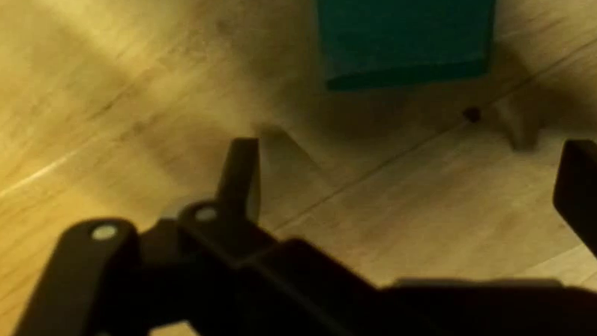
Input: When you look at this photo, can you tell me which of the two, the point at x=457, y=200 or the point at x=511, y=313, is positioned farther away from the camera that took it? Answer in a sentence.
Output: Given the point at x=457, y=200 and the point at x=511, y=313, the farther one from the lens is the point at x=457, y=200.
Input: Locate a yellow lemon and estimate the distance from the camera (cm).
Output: I can't spot any yellow lemon.
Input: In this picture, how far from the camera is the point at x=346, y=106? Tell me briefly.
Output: The point at x=346, y=106 sits 16.9 centimetres from the camera.
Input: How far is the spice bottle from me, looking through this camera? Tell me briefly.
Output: I don't see a spice bottle.
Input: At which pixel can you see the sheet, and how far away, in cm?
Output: I'd need a view that shows the sheet, and this one doesn't.
